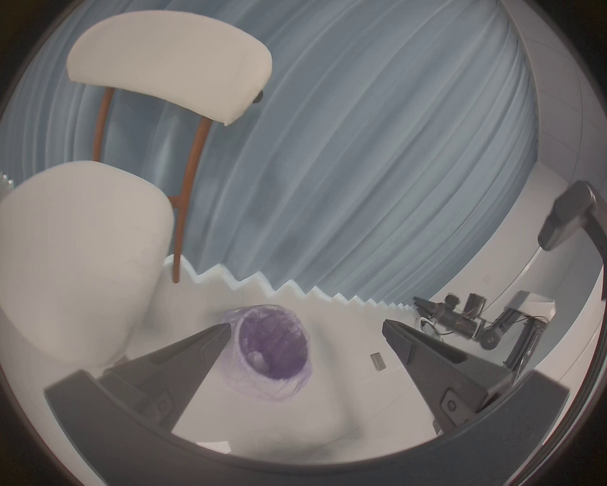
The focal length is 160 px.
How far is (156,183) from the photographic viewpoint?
37.3 centimetres

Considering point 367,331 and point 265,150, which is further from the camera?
point 367,331

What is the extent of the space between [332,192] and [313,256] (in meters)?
0.355

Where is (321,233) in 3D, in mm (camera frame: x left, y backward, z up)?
(-74, -686, 40)

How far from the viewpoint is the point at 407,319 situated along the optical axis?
1.556m

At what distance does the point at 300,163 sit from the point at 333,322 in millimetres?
899

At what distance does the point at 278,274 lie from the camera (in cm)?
82.3

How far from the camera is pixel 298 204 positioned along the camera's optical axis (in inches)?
24.49

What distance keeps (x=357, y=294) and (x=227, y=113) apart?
4.194ft

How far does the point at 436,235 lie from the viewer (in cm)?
91.5

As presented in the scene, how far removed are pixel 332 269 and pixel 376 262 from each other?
0.282m

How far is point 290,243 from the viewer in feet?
2.376

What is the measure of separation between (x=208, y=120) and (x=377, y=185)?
639 mm

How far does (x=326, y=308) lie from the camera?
3.346 ft

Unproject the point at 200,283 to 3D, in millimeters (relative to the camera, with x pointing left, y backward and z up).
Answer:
(450, -638, -174)

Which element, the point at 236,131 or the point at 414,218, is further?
the point at 414,218

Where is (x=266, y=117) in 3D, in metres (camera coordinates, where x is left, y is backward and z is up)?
(0.094, -0.352, 0.321)

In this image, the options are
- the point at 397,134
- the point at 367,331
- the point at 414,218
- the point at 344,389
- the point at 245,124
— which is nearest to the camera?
the point at 245,124

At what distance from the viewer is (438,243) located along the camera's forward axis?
38.61 inches

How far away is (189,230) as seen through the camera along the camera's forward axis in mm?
557

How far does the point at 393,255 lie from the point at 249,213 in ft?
2.818

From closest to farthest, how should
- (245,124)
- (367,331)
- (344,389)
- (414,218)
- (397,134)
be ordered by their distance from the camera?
(245,124) < (397,134) < (344,389) < (414,218) < (367,331)
